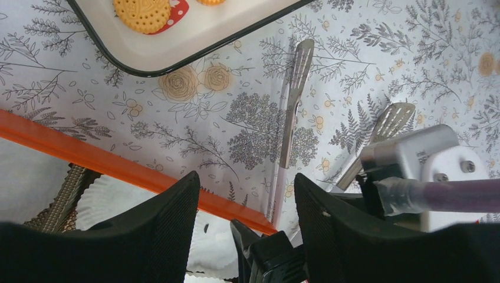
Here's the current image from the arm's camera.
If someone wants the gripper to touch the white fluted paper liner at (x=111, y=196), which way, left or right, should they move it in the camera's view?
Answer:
Left.
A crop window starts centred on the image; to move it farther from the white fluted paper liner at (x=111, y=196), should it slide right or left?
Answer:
Right.
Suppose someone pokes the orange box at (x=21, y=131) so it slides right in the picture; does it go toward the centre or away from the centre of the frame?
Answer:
Toward the centre.
